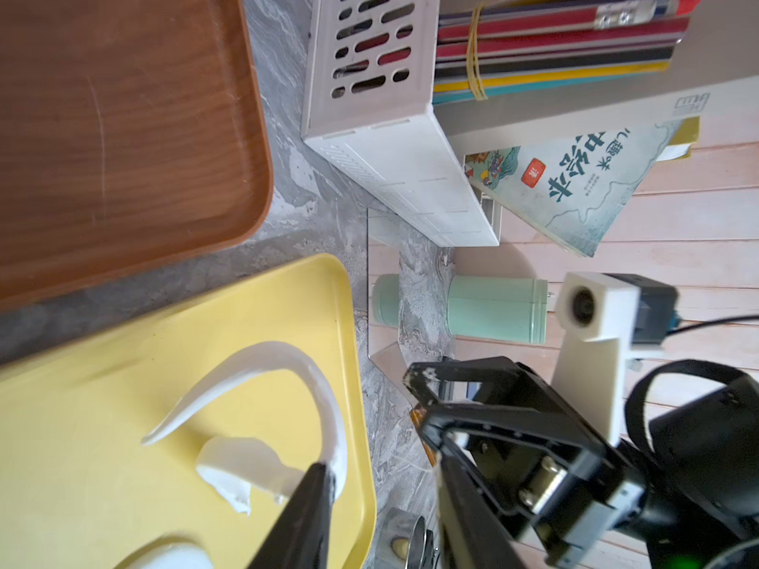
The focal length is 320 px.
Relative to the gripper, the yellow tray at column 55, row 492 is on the left.
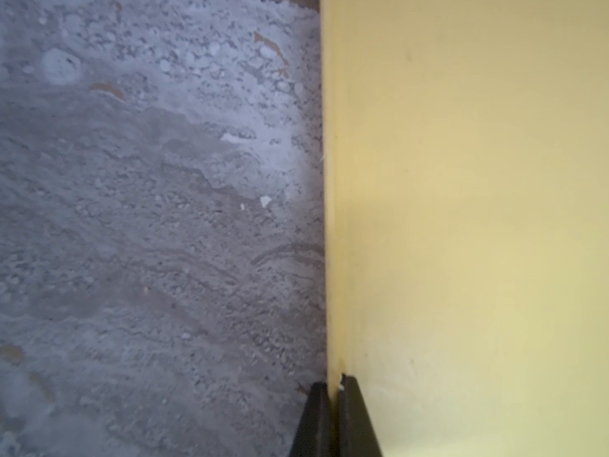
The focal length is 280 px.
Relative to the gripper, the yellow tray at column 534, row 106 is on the right.
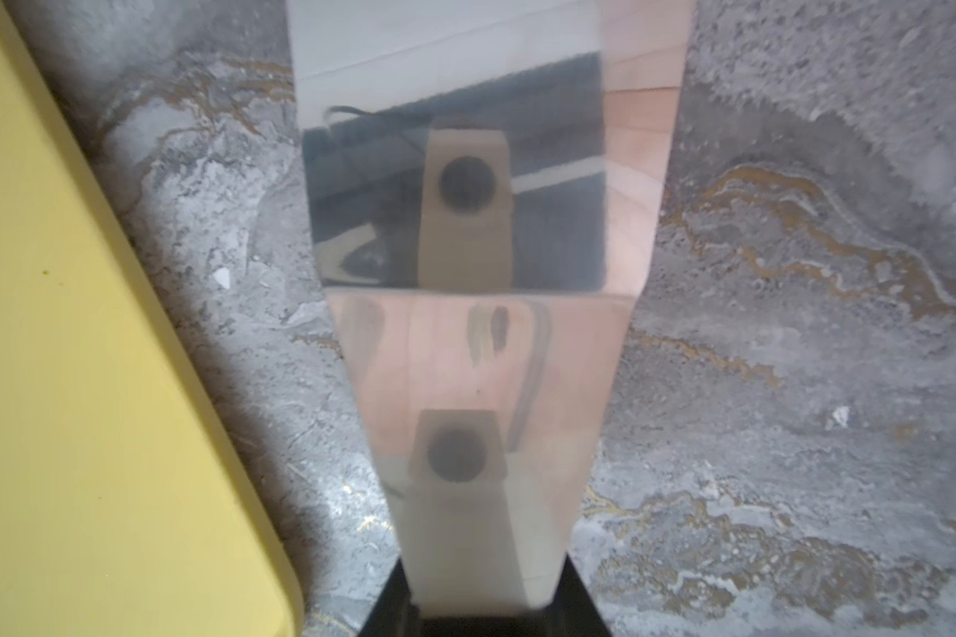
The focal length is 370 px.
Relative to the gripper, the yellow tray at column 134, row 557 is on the left.
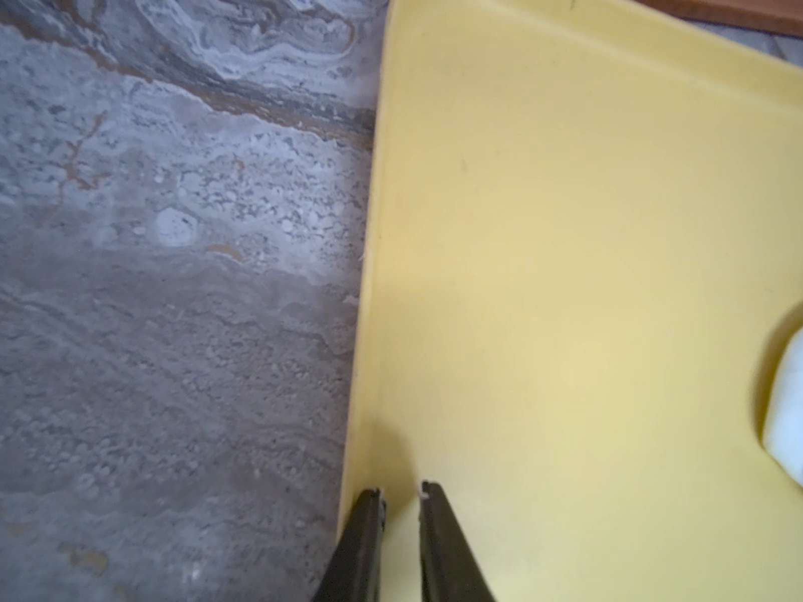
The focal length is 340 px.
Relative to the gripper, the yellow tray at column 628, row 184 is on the right.
